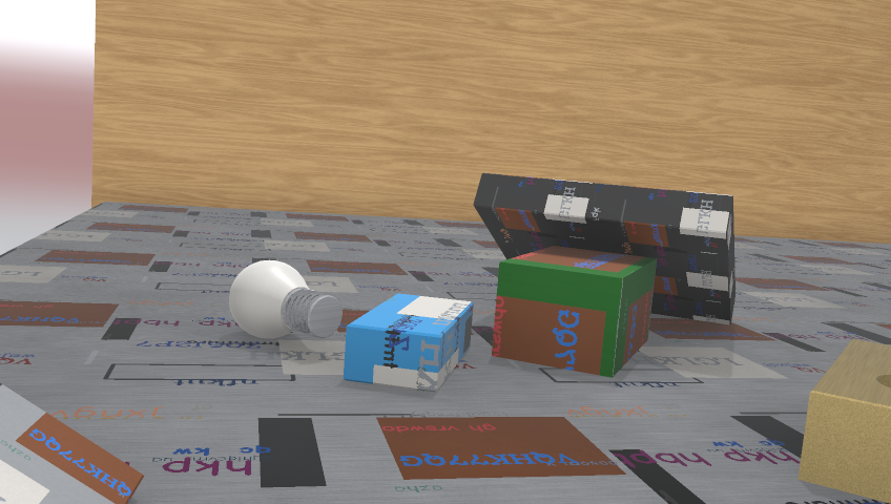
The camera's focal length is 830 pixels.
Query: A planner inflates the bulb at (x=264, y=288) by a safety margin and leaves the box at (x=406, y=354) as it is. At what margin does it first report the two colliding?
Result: 12 mm
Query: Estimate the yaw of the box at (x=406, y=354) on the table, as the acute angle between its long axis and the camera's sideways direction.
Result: 78 degrees
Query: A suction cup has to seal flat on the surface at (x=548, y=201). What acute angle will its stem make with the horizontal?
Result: 30 degrees
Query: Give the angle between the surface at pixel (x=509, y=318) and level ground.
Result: 90 degrees
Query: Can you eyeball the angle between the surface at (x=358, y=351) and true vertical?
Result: 0 degrees
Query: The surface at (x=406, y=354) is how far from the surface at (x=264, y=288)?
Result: 73 mm
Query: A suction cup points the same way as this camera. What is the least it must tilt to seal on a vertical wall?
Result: 7 degrees
